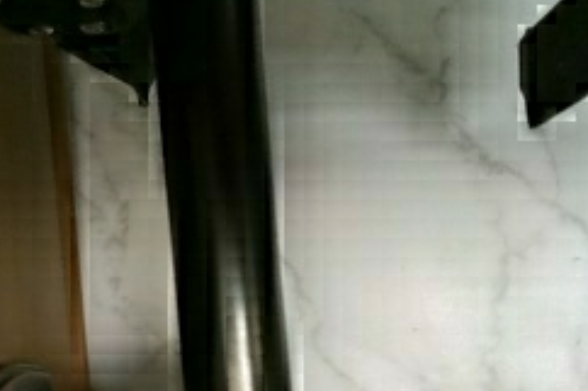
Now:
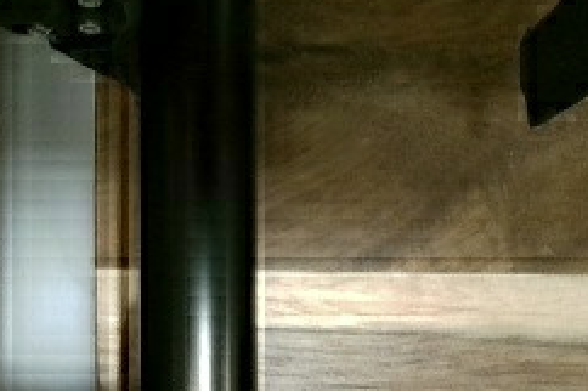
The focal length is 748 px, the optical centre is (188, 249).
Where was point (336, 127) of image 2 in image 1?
out of view
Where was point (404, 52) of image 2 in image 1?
out of view
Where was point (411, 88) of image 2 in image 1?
out of view
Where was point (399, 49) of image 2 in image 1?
out of view
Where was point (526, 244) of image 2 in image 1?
out of view
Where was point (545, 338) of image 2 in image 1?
out of view
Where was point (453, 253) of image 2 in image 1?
out of view
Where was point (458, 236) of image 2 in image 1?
out of view
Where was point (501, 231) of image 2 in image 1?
out of view
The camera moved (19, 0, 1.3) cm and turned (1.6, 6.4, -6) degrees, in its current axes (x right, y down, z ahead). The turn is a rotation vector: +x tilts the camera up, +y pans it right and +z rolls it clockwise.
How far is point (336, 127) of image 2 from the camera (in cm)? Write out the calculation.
Match in image 1: out of view, so can't triangulate
Depth ≈ 19.5 cm
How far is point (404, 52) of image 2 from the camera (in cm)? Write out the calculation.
Match in image 1: out of view, so can't triangulate
Depth ≈ 19.5 cm
